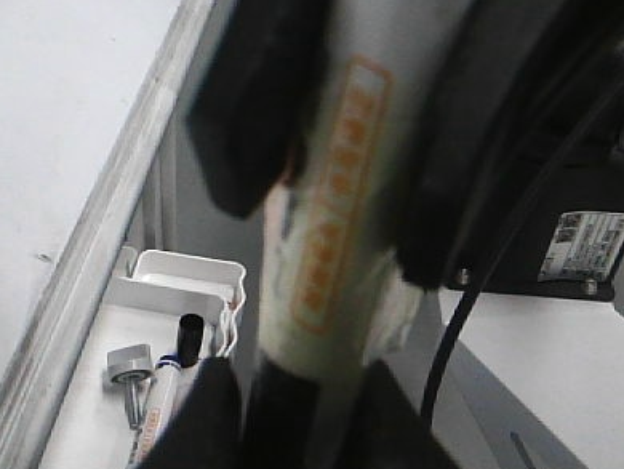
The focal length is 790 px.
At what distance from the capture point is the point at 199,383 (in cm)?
10.2

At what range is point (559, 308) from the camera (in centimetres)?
44.8

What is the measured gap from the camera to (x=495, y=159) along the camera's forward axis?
0.083 meters

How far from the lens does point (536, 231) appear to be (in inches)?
16.28

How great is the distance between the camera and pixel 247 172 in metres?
0.086

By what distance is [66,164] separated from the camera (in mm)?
311

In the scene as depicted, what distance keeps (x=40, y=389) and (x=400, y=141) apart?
0.649 feet

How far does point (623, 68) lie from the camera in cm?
31.6

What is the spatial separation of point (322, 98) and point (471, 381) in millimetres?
382

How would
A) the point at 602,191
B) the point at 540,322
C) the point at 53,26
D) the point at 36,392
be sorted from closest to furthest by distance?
the point at 36,392, the point at 53,26, the point at 602,191, the point at 540,322

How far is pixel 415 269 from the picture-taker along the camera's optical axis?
0.090 meters

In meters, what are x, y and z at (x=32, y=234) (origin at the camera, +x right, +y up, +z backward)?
(-0.099, 0.000, -0.279)

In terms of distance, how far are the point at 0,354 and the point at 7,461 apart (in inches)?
1.36

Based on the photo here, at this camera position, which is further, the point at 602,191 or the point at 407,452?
the point at 602,191

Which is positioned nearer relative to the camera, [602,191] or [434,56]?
[434,56]

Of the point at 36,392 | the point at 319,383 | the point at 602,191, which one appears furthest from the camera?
the point at 602,191

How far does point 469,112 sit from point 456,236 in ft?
0.045

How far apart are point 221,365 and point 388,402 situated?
25mm

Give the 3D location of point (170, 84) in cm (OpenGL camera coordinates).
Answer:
(-7.3, 7.7, -40.0)

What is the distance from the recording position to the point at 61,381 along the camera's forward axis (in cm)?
25.5

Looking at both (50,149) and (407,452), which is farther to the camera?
(50,149)

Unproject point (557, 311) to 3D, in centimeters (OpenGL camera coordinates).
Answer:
(13.7, -4.2, -44.7)

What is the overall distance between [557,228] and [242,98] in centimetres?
35.9
